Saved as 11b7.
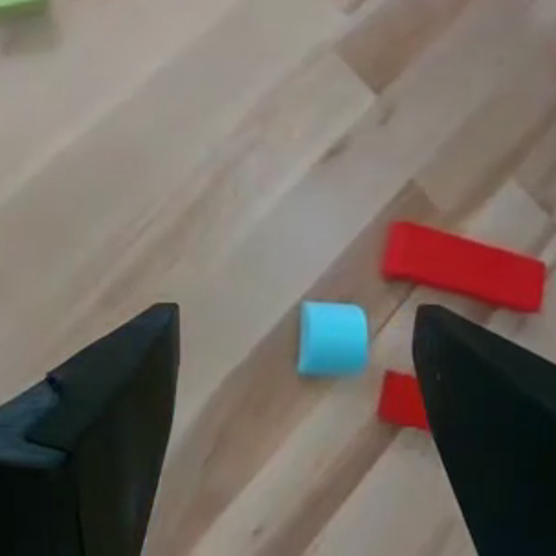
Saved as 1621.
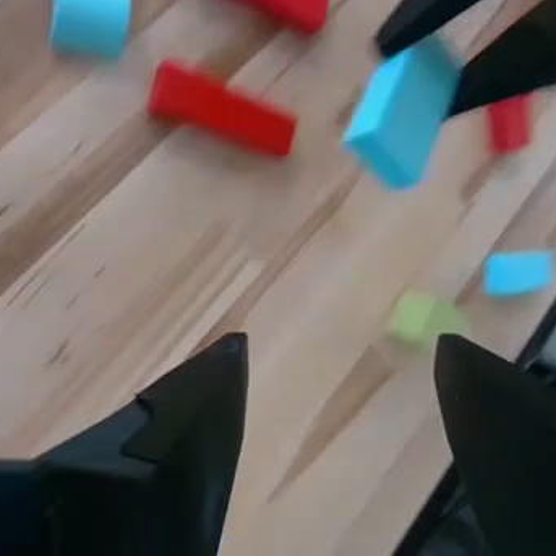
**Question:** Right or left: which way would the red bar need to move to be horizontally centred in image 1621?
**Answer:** left

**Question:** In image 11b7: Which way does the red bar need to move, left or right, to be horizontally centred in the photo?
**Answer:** left

